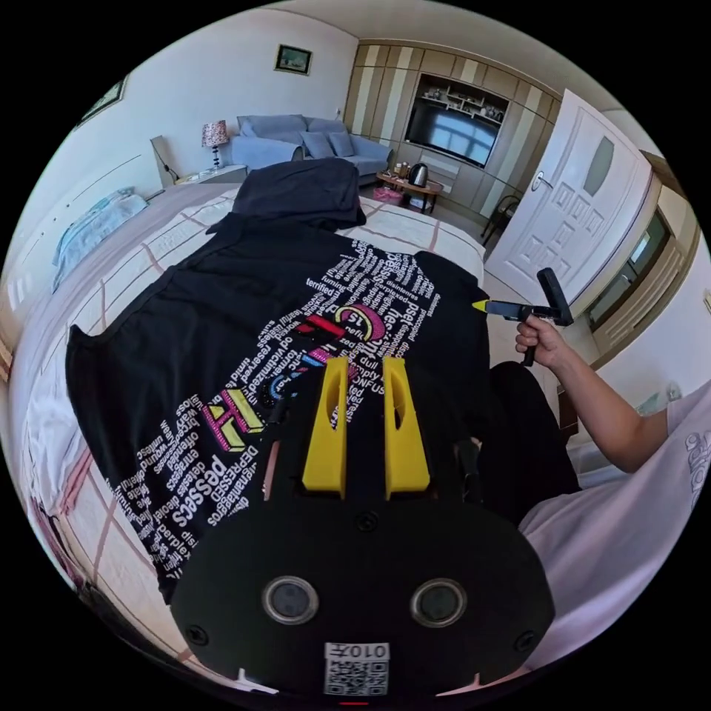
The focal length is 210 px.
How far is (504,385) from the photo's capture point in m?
0.348

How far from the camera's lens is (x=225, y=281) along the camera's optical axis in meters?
0.274

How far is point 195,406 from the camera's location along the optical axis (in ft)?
0.596

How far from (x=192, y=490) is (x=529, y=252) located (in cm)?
216.7

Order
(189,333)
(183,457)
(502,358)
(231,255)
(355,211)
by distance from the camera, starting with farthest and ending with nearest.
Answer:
(502,358) → (355,211) → (231,255) → (189,333) → (183,457)

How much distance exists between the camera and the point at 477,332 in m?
0.318

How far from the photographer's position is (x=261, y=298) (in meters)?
0.265

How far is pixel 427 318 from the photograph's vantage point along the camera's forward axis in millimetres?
297

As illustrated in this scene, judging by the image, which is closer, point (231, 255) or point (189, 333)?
point (189, 333)

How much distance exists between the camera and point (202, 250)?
1.066 feet

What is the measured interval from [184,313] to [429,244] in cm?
50.0

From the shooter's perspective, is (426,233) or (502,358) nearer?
(426,233)

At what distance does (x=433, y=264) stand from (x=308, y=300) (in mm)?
243

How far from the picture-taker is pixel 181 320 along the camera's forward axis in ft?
0.755

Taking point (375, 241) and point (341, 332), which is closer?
point (341, 332)

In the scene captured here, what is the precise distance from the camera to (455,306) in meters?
0.323

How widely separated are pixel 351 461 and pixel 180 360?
236 millimetres

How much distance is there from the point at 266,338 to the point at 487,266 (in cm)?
203.6

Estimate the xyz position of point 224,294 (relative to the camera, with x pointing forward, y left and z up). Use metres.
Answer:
(0.260, 0.197, 0.101)

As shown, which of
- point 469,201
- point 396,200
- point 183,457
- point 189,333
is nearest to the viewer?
point 183,457

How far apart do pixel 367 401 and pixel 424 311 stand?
0.171m

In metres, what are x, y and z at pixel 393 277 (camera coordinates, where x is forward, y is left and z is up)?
(0.331, -0.061, 0.144)

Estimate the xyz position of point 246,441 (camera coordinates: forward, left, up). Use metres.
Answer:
(0.177, 0.108, -0.077)
